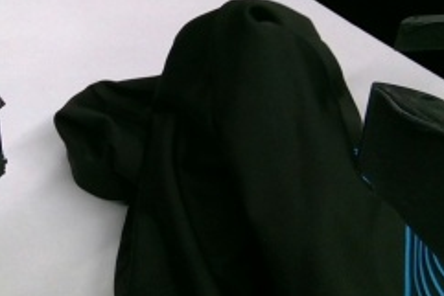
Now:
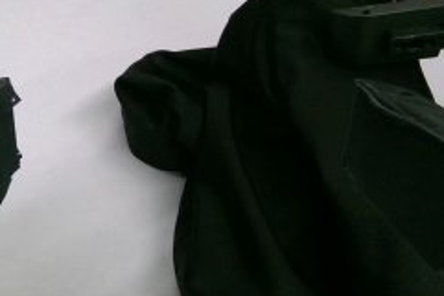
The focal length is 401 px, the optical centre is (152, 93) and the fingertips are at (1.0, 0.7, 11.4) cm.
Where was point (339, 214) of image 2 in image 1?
[263, 240]
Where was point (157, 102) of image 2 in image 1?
[97, 134]
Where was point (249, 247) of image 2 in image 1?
[184, 275]
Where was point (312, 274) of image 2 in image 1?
out of view
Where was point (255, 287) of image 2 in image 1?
out of view
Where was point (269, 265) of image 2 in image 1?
[202, 293]
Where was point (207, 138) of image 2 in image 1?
[149, 168]
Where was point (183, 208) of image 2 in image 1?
[124, 238]
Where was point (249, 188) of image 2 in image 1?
[183, 217]
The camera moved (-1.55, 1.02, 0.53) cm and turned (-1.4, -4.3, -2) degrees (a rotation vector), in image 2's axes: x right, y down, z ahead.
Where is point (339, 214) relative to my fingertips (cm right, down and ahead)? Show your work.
In image 1: (263, 240)
Lens distortion: small
With the camera's turn undone = (263, 240) rotated by (1.4, 4.3, 2) degrees = (290, 237)
Parallax in x = 290 - 339 = -49 px
Pixels from centre = 290 - 152 = 138 px
Depth = (focal length * move right - pixels from centre * move ahead) / parallax = (401 * (-1.55) - 138 * 0.53) / (-49) = (-621.55 - 73.14) / (-49) = -694.69 / (-49) = 14.2 cm
Right of the camera = (x - centre x) * depth / focal length = (339 - 152) * 14.2 / 401 = 6.6 cm
Down from the camera = (y - centre y) * depth / focal length = (214 - 93) * 14.2 / 401 = 4.3 cm
Offset = (right, down, depth) - fingertips = (6.6, 4.3, 14.2) - (1.0, 0.7, 11.4) = (5.6, 3.6, 2.8) cm
Between the fingers? no
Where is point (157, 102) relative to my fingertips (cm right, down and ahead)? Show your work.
In image 1: (97, 134)
Lens distortion: small
With the camera's turn undone = (97, 134) rotated by (1.4, 4.3, 2) degrees = (126, 122)
Parallax in x = 126 - 157 = -31 px
Pixels from centre = 126 - 152 = -26 px
Depth = (focal length * move right - pixels from centre * move ahead) / parallax = (401 * (-1.55) - (-26) * 0.53) / (-31) = (-621.55 - (-13.78)) / (-31) = -607.77 / (-31) = 19.6 cm
Right of the camera = (x - centre x) * depth / focal length = (157 - 152) * 19.6 / 401 = 0.2 cm
Down from the camera = (y - centre y) * depth / focal length = (102 - 93) * 19.6 / 401 = 0.4 cm
Offset = (right, down, depth) - fingertips = (0.2, 0.4, 19.6) - (1.0, 0.7, 11.4) = (-0.8, -0.3, 8.2) cm
Between the fingers? no
